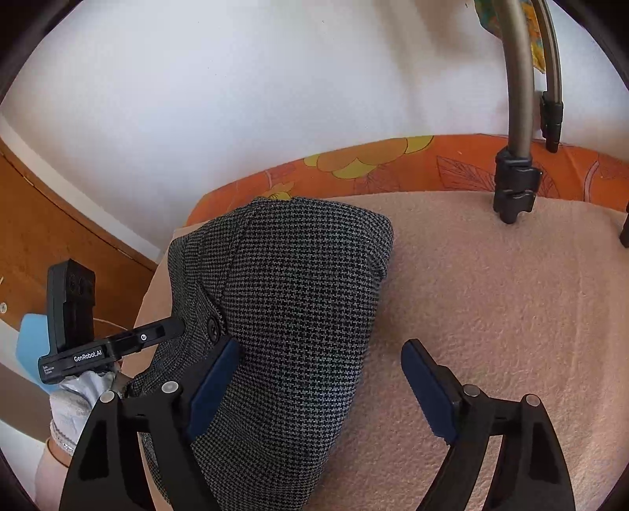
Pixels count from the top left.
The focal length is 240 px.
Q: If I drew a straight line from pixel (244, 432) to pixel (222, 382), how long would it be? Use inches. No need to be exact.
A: 2
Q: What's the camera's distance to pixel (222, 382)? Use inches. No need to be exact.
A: 3
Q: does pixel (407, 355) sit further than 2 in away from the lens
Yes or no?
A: yes
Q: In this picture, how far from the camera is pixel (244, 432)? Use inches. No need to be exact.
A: 4
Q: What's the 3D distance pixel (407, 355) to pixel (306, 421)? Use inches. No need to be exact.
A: 2
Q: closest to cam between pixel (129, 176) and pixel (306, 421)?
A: pixel (306, 421)
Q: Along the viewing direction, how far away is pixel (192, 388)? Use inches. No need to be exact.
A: 3
